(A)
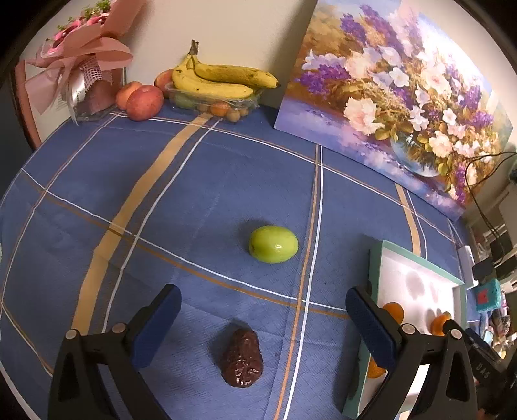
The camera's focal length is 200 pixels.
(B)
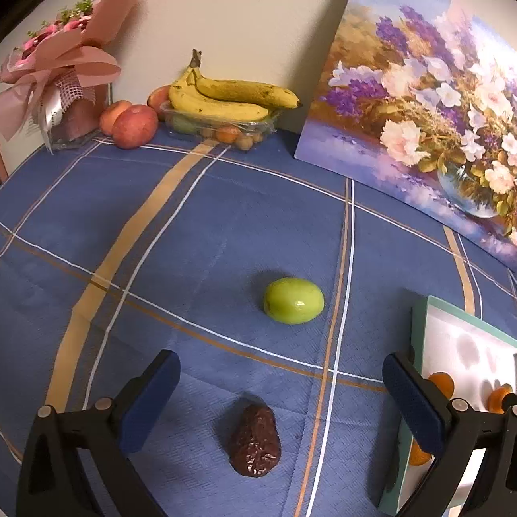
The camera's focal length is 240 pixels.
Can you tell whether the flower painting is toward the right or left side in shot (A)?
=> Right
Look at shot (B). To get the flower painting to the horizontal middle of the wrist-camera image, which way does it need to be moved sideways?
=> Left
